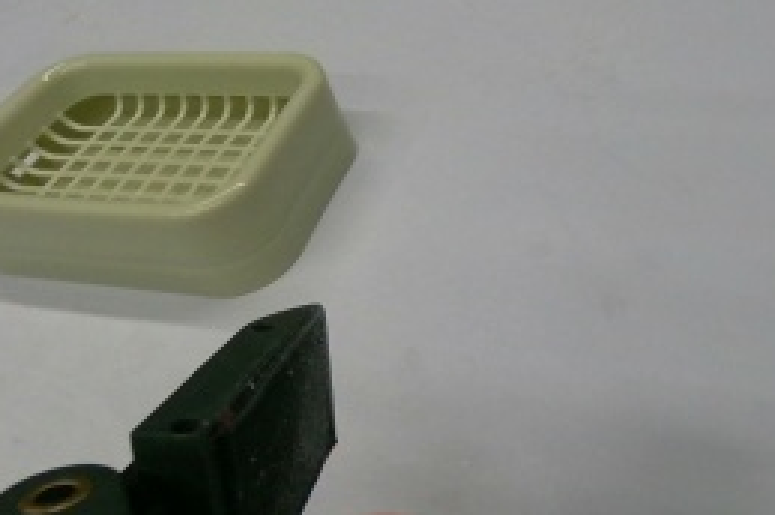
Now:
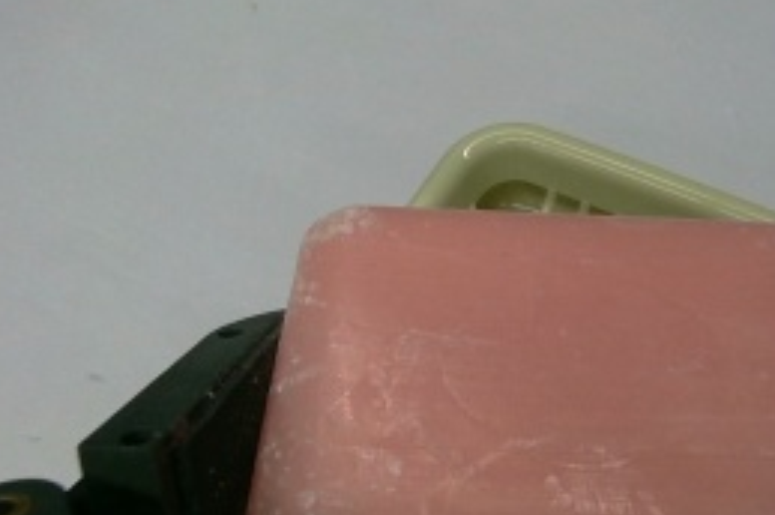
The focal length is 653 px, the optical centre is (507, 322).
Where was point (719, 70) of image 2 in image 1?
[273, 34]
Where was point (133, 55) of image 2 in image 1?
out of view
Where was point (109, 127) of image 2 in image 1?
out of view
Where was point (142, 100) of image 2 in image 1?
out of view
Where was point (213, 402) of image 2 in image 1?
on the gripper
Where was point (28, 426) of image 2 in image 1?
out of view
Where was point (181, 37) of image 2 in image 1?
out of view
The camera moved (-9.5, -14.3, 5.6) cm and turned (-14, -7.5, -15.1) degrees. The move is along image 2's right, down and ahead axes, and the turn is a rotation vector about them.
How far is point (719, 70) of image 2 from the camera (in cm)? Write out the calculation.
In image 1: (273, 34)
Lens distortion: small
Without the rotation = (273, 34) rotated by (14, 7.5, 15.1) degrees = (450, -219)
Shift in y = -219 - 70 = -289 px
Pixels from centre = -219 - 322 = -541 px
Depth = (focal length × move down - pixels from centre × move ahead) / shift = (653 × (-14.3) - (-541) × 5.6) / (-289) = (-9337.9 - (-3029.6)) / (-289) = -6308.3 / (-289) = 21.8 cm
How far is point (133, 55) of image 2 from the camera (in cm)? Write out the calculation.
In image 1: out of view, so can't triangulate
Depth by eye ≈ 24.9 cm
